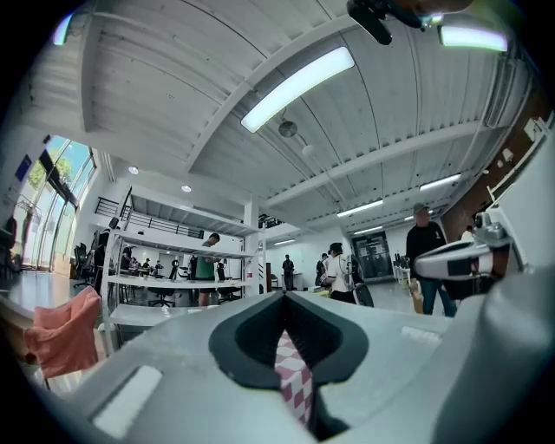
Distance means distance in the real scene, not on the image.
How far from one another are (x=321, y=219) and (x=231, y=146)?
3.449m

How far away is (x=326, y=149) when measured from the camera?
1808 mm

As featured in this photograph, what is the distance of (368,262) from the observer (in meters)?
5.470

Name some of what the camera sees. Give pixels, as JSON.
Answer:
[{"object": "checked cloth", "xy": [294, 374]}]

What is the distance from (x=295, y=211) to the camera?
381.6cm

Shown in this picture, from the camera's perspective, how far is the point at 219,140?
1.569m

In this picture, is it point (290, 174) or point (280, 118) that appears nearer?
point (280, 118)

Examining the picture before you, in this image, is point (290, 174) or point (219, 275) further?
point (219, 275)

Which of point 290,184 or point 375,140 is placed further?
point 290,184

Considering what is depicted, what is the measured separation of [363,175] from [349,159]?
2.086ft

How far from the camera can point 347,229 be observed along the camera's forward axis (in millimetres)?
5254

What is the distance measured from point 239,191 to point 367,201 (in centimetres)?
341.6

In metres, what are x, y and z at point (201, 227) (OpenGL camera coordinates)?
(-1.239, -0.047, -1.882)

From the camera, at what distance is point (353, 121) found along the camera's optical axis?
52.25 inches

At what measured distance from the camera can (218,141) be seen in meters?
1.574

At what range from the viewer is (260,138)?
1.601 meters

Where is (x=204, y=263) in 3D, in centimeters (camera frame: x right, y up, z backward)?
(-129.7, -66.0, -200.5)

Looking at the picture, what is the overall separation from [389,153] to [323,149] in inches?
43.43
